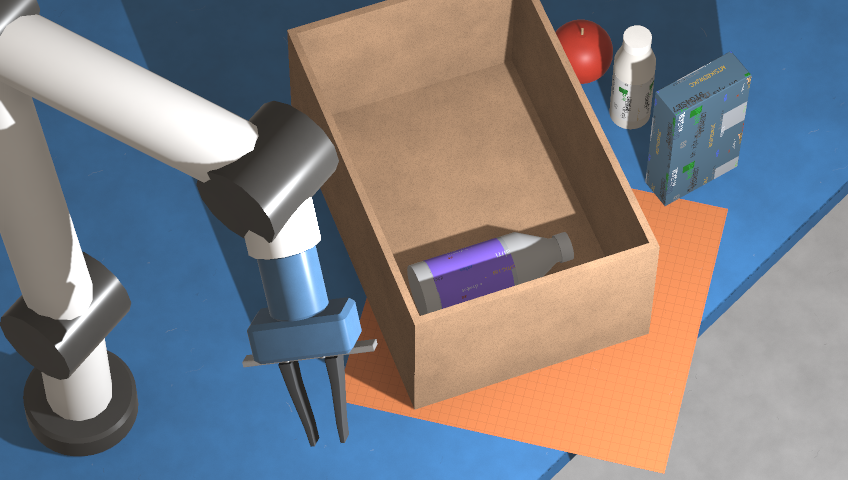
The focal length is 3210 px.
> Give me the range from the camera to the bottle at [633, 79].
11.2 ft
> The bottle at [633, 79] and pixel [712, 413]: distance?
2.5 ft
> Depth comparison between pixel [712, 413] and the box at [697, 128]: which is farther?
pixel [712, 413]
> I'm wondering how far the box at [697, 128] is from pixel [593, 45].
0.6 ft
> What distance is pixel [19, 250] from the camera at?
9.8 ft
> Please tell me the depth of pixel [545, 96] as seen from the camera.
11.2 ft
> Give an estimate of the distance between pixel [545, 96] and pixel [306, 33].
0.9 ft
> From where this photo was taken, how far away is pixel [451, 111]?
11.4 ft
